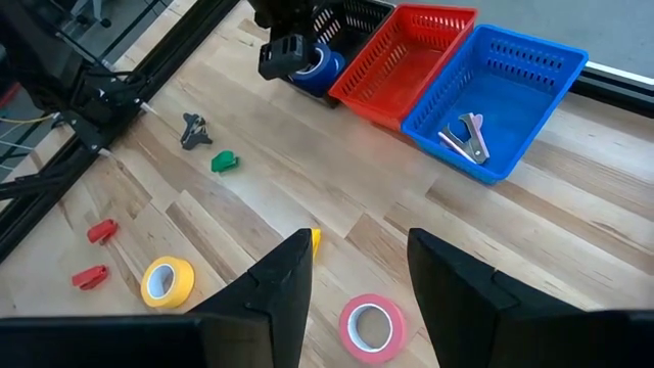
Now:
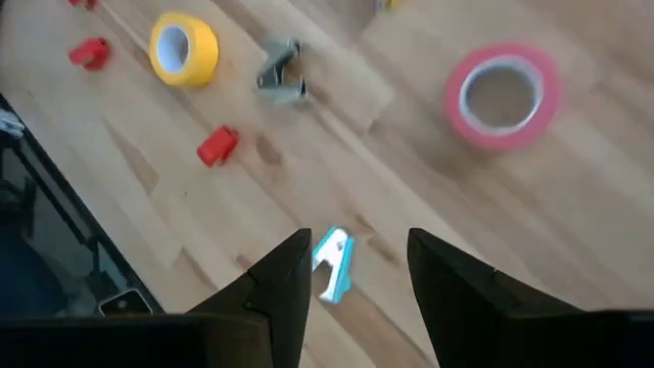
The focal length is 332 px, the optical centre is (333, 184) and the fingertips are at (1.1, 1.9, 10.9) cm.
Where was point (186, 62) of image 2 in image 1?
[168, 291]
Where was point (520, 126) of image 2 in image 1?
[384, 346]
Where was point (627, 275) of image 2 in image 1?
out of view
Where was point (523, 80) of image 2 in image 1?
[384, 316]
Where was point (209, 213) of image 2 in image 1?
out of view
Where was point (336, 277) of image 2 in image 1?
out of view
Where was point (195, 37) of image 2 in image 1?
[179, 274]
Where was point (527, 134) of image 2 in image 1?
[387, 352]
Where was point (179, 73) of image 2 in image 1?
[161, 298]
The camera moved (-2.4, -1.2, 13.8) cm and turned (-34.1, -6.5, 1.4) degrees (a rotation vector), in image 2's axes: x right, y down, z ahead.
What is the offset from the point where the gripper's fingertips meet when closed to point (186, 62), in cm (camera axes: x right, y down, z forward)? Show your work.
Match in image 1: (168, 291)
Lens distortion: small
Without the rotation = (168, 291) rotated by (34.1, 6.5, -1.4) degrees = (215, 90)
Disparity in x = 215 - 186 = 29 px
Pixels from centre = 215 - 333 = -118 px
Depth = (focal length * move right - pixels from centre * move ahead) / disparity = (332 * (-2.4) - (-118) * 13.8) / 29 = (-796.8 - (-1628.4)) / 29 = 831.6 / 29 = 28.7 cm
Right of the camera = (x - centre x) * depth / focal length = (186 - 333) * 28.7 / 332 = -12.7 cm
Down from the camera = (y - centre y) * depth / focal length = (62 - 184) * 28.7 / 332 = -10.5 cm
Offset = (right, down, depth) - fingertips = (-12.7, -10.5, 28.7) - (1.1, 1.9, 10.9) = (-13.8, -12.4, 17.8) cm
Would the fingertips close on that exact spot? no
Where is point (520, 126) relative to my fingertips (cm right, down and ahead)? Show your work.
Match in image 1: (384, 346)
Lens distortion: small
Without the rotation = (384, 346) rotated by (34.1, 6.5, -1.4) degrees = (419, 136)
Disparity in x = 419 - 520 = -101 px
Pixels from centre = 419 - 333 = 86 px
Depth = (focal length * move right - pixels from centre * move ahead) / disparity = (332 * (-2.4) - 86 * 13.8) / (-101) = (-796.8 - 1186.8) / (-101) = -1983.6 / (-101) = 19.6 cm
Right of the camera = (x - centre x) * depth / focal length = (520 - 333) * 19.6 / 332 = 11.0 cm
Down from the camera = (y - centre y) * depth / focal length = (126 - 184) * 19.6 / 332 = -3.4 cm
Offset = (right, down, depth) - fingertips = (11.0, -3.4, 19.6) - (1.1, 1.9, 10.9) = (9.9, -5.3, 8.7) cm
Would the fingertips close on that exact spot? no
